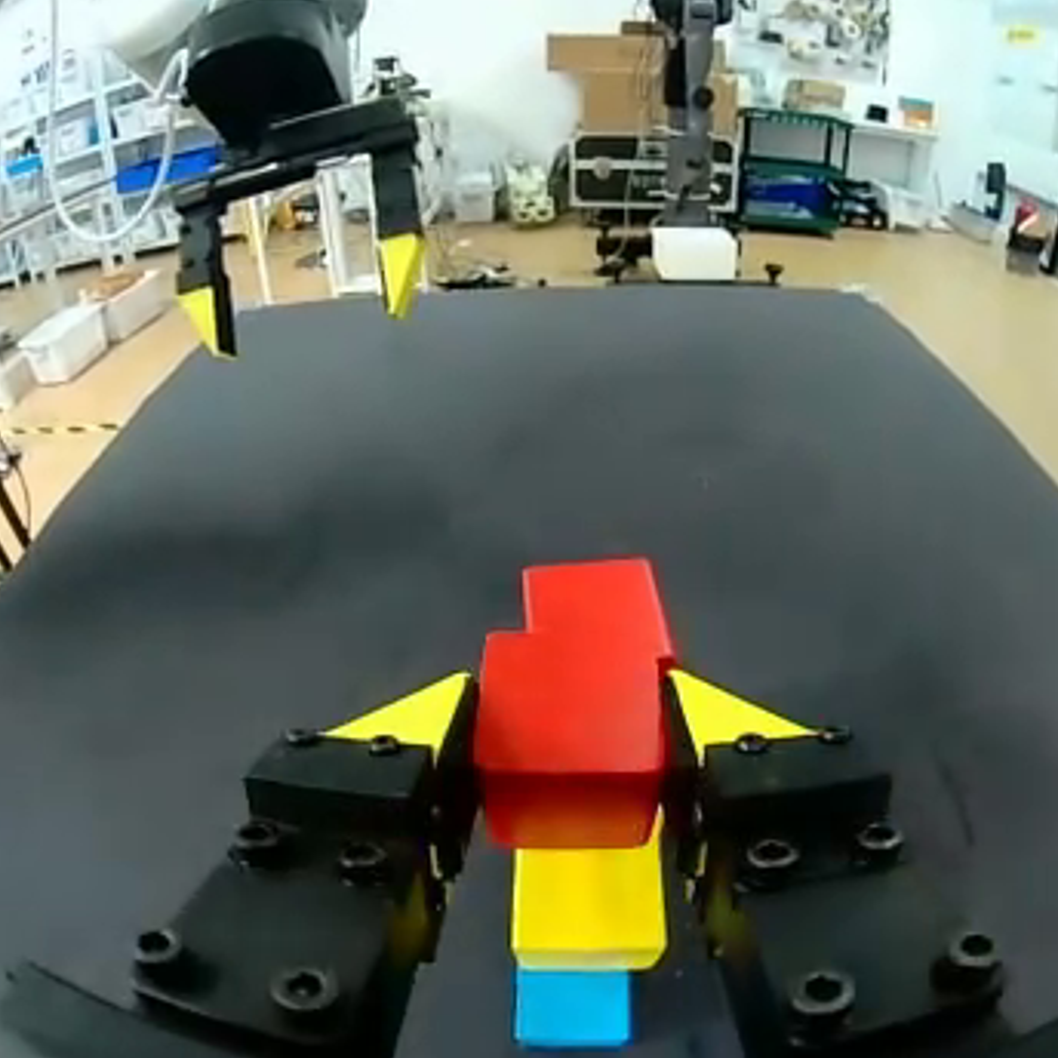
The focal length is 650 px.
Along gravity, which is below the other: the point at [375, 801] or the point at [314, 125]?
The point at [375, 801].
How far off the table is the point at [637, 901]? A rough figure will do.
Approximately 9 centimetres.
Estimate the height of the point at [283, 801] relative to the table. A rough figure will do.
Approximately 15 centimetres.
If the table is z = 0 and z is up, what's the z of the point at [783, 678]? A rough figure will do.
Approximately 0 centimetres.
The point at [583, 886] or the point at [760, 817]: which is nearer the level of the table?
The point at [583, 886].
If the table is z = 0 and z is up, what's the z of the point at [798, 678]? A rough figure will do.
Approximately 0 centimetres.
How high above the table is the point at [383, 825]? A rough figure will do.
Approximately 15 centimetres.
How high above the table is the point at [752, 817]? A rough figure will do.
Approximately 15 centimetres.
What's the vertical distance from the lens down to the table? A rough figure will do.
Approximately 22 centimetres.
